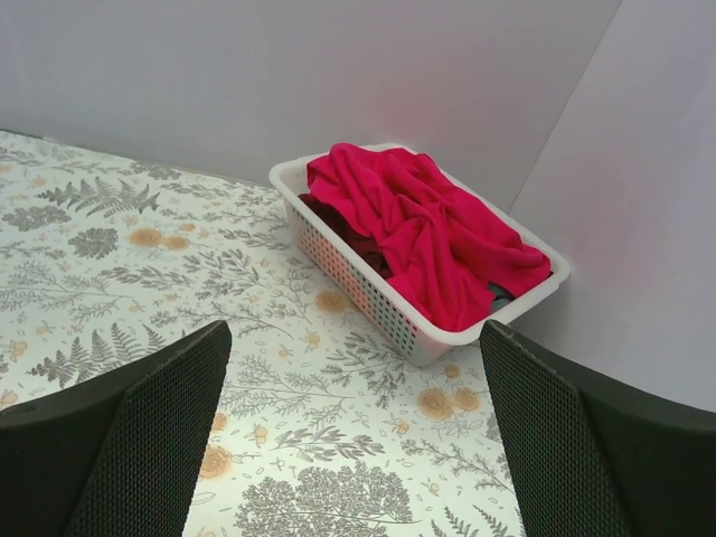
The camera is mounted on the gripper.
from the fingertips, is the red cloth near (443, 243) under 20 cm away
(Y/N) N
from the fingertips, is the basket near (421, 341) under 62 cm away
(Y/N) Y
